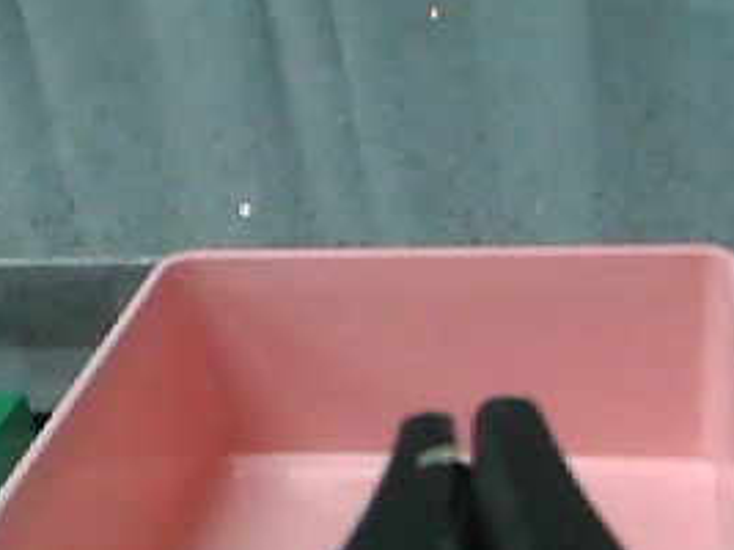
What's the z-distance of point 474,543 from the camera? 9.2 centimetres.
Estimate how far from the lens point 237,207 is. 64.1 centimetres.
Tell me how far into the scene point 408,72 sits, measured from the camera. 78.7 centimetres.
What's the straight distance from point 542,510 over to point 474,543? 0.6 centimetres.
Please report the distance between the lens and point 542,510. 9.4 centimetres.
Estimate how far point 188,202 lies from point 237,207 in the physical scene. 2.5 centimetres.
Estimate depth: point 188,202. 64.9 centimetres.
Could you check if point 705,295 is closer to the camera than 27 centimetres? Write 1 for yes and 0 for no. 0
